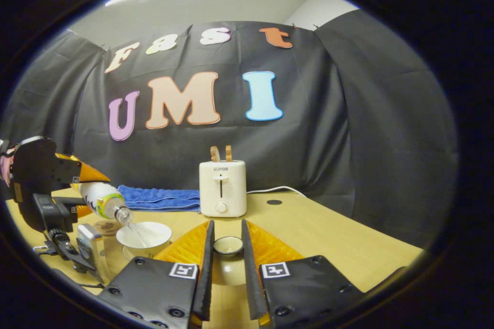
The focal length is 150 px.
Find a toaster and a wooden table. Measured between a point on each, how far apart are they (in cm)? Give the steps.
Toaster: at (222, 188), depth ≈ 41.9 cm
Wooden table: at (330, 238), depth ≈ 24.6 cm
Offset in the image plane ≈ 26.4 cm
Depth offset = 41.9 − 24.6 = 17.3 cm
Distance = √(offset in the image plane² + depth offset²) = √(26.4² + 17.3²) = 31.6 cm
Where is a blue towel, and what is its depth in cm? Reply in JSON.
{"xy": [159, 198], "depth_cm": 51.6}
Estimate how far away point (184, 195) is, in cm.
57.4
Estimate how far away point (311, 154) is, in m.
0.706
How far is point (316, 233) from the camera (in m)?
0.282
